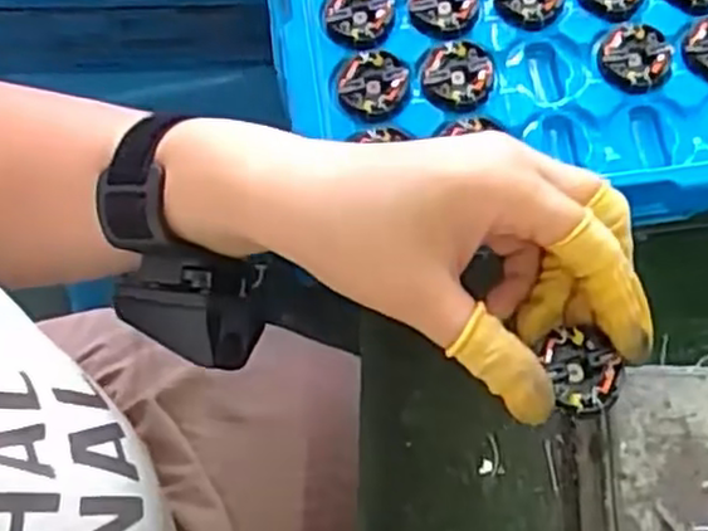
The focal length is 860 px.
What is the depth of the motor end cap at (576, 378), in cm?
29.0
